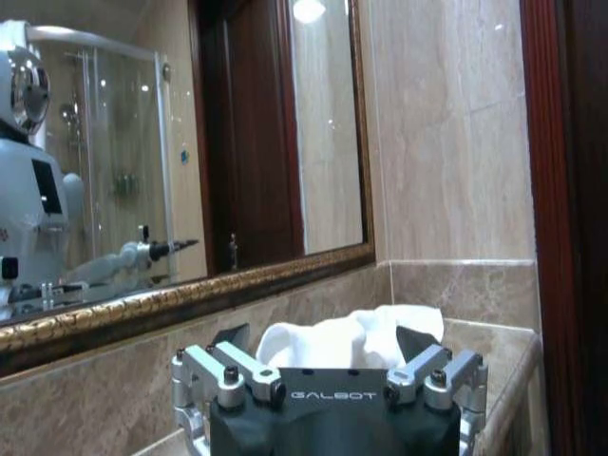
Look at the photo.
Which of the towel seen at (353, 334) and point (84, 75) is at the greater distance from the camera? point (84, 75)
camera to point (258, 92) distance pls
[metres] 1.523 m
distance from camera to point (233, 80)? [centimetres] 167.2 cm
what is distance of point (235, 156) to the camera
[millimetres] 1689 mm
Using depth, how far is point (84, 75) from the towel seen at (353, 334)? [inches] 82.0 in
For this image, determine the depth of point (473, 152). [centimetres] 78.0 cm
